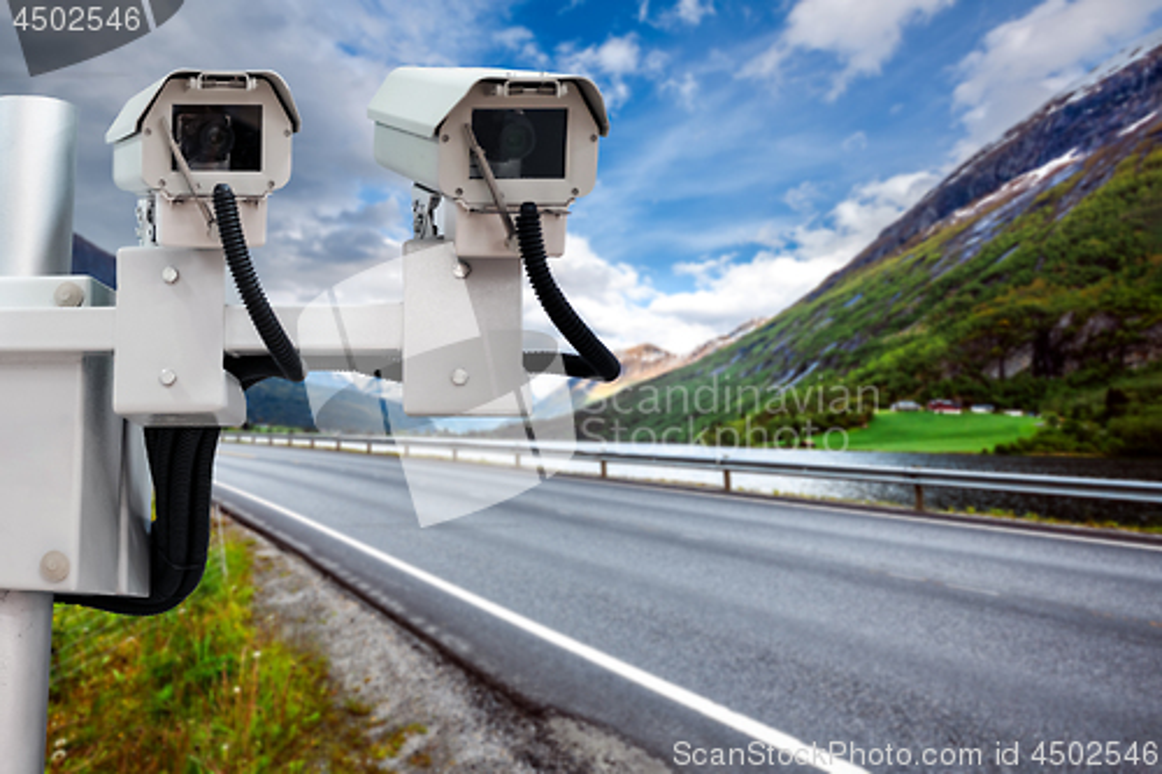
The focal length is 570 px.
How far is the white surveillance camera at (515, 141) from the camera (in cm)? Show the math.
Opposite edges: (368, 116), (608, 117)
Real span ≈ 31.0 cm
Span in the image = √((608 − 368)² + (117 − 116)²) = 240 px
Distance = focal length × real span / span in the image = 570 × 31.0 / 240 = 73.6 cm
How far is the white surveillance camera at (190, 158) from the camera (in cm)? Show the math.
Opposite edges: (106, 132), (297, 132)
Real span ≈ 24.2 cm
Span in the image = 297 − 106 = 191 px
Distance = focal length × real span / span in the image = 570 × 24.2 / 191 = 72.2 cm
